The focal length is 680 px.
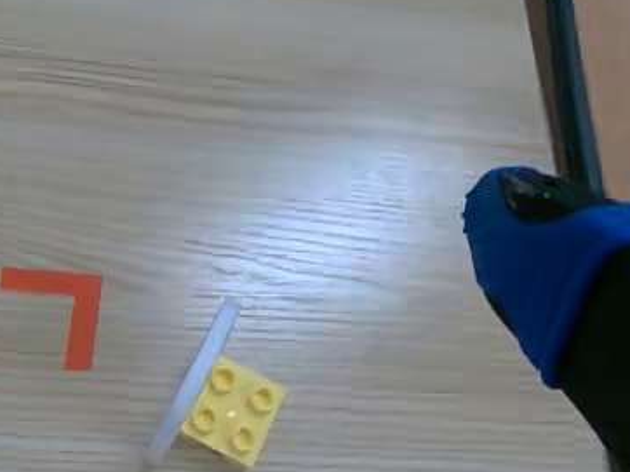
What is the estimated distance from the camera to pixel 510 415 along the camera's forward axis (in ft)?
1.020

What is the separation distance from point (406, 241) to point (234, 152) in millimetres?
92

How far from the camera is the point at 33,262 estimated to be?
0.286 m

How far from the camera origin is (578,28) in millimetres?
400

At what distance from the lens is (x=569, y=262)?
0.309 feet

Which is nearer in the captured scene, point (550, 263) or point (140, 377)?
point (550, 263)

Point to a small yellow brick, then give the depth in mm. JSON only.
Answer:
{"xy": [234, 411], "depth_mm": 262}

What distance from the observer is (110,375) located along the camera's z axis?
0.278 metres

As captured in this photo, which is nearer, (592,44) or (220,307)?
(220,307)

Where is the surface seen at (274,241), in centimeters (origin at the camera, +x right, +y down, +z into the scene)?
(-1.9, 0.2, 31.5)

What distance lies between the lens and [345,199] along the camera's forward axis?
33.1 centimetres

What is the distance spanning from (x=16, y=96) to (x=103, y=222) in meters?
0.078

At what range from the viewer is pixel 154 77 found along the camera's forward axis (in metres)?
0.331

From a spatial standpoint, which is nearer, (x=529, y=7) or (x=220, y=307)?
(x=220, y=307)

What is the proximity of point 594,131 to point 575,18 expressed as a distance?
7.7 centimetres

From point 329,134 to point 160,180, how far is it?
0.088m

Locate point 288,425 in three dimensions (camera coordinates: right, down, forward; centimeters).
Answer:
(-1.2, 7.7, 28.8)

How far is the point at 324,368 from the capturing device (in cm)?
30.0
